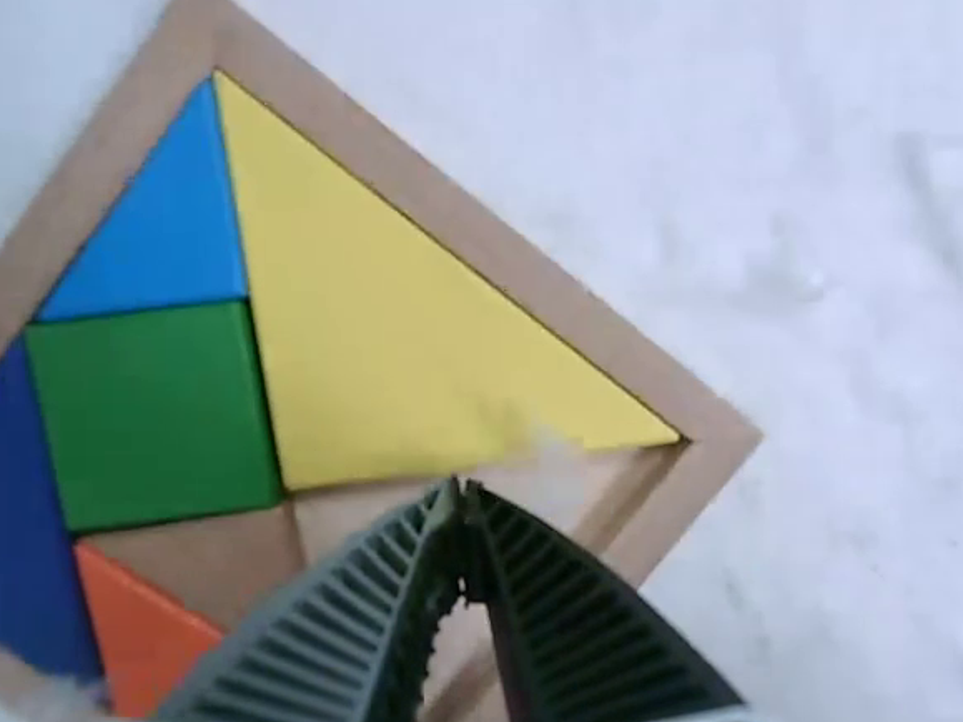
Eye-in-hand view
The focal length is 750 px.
Q: I need the width of the green square @ (155, 411).
a: 1.9cm
b: 3.8cm
A: b
Q: Kindly provide the distance between the yellow triangle @ (406, 370) and the blue triangle @ (165, 247).
a: 7.2cm
b: 11.2cm
c: 17.5cm
d: 4.6cm
A: d
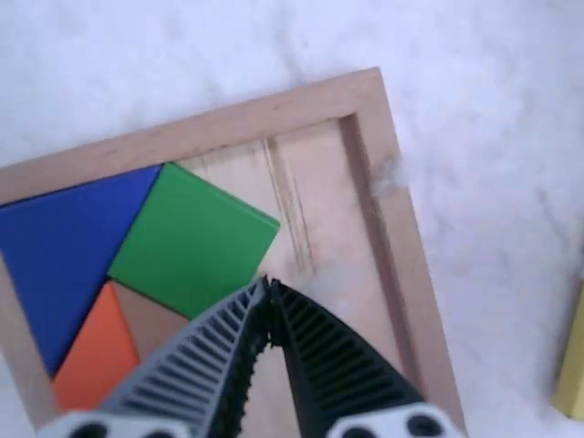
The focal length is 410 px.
Q: Kindly provide the distance between the large blue triangle @ (61, 237) and the green square @ (195, 245).
a: 7.8cm
b: 1.6cm
c: 3.5cm
d: 17.0cm
A: c
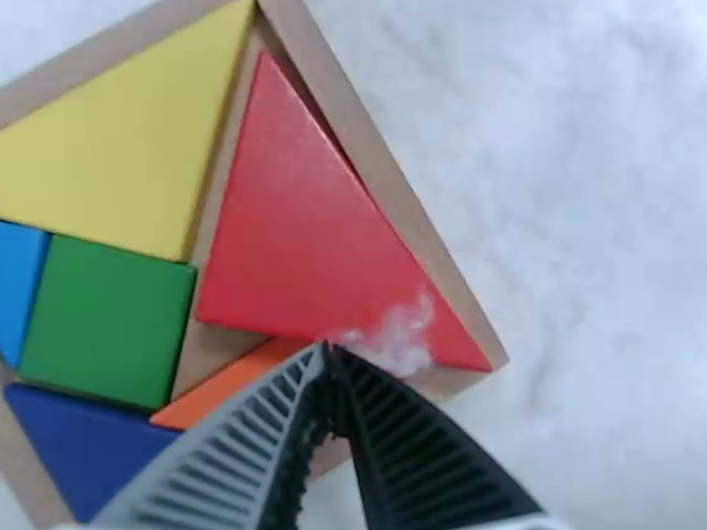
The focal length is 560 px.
Q: Kindly provide the distance between the green square @ (110, 306) and the red triangle @ (308, 262).
a: 3.4cm
b: 5.1cm
c: 7.4cm
A: b
